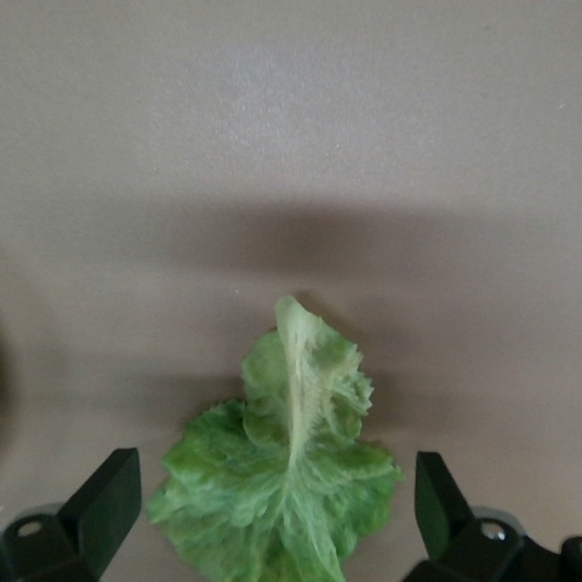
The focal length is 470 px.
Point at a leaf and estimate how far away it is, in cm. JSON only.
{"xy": [287, 474], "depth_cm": 22.6}
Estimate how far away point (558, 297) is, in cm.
22.3
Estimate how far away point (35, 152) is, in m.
0.208
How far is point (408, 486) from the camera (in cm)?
24.8
